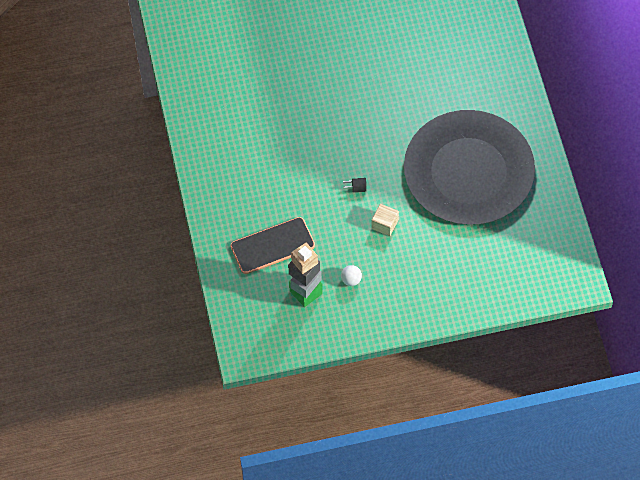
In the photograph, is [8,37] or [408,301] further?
[8,37]

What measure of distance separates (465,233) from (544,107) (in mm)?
329

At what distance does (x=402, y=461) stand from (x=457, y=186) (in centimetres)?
69.7

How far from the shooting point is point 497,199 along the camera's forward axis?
166.55 inches

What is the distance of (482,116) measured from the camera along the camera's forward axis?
4303 mm

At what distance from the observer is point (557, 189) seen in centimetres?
424.7

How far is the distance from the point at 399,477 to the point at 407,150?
737 mm

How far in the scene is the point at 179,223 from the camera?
5.043 meters

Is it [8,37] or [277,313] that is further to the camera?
[8,37]

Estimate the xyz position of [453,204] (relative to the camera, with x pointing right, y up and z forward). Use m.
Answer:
(0.262, 0.070, 4.227)

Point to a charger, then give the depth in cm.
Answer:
[357,185], 422.6 cm

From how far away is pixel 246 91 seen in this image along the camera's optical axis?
435.9 cm

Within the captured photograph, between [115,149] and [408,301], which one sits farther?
[115,149]

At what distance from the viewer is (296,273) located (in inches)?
159.39

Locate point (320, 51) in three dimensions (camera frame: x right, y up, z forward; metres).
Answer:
(0.001, 0.385, 4.400)

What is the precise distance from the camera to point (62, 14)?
5.311 meters

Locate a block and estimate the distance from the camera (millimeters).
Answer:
(384, 219), 4177 millimeters

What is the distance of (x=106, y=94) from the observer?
5.205 metres

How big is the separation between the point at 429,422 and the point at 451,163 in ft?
2.518
